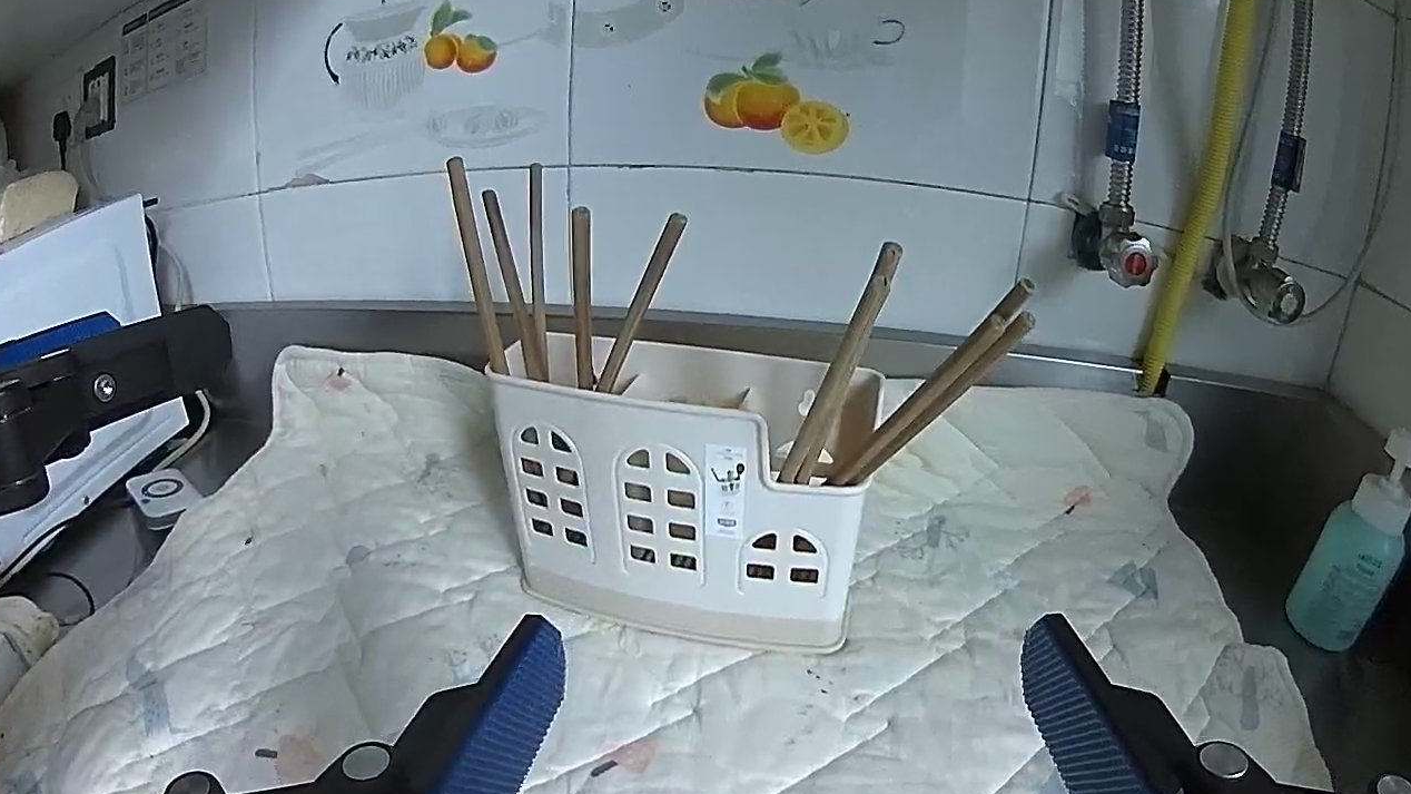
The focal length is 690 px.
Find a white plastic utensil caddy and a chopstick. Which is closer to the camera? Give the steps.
White plastic utensil caddy: pixel (644, 507), depth ≈ 33.0 cm
Chopstick: pixel (676, 225), depth ≈ 25.2 cm
Depths: 25.2 < 33.0
Answer: chopstick
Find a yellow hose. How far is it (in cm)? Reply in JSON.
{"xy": [1220, 145], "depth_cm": 37.2}
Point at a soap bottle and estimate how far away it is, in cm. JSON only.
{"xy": [1355, 557], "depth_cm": 33.9}
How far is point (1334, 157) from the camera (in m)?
0.389
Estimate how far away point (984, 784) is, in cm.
28.5
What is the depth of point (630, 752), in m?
0.293
